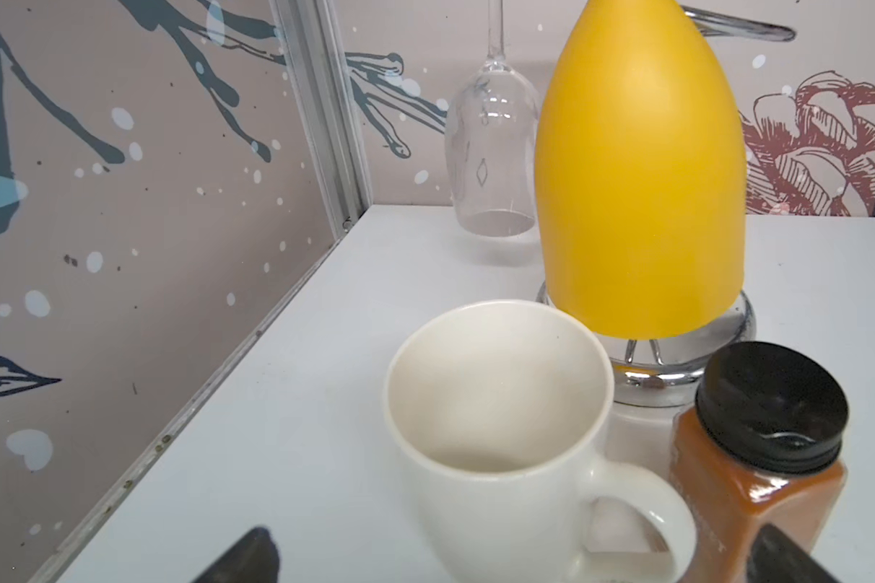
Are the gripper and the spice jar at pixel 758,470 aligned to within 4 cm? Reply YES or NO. NO
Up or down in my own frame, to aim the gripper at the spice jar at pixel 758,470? down
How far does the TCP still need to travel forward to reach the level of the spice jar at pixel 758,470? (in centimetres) 4 cm
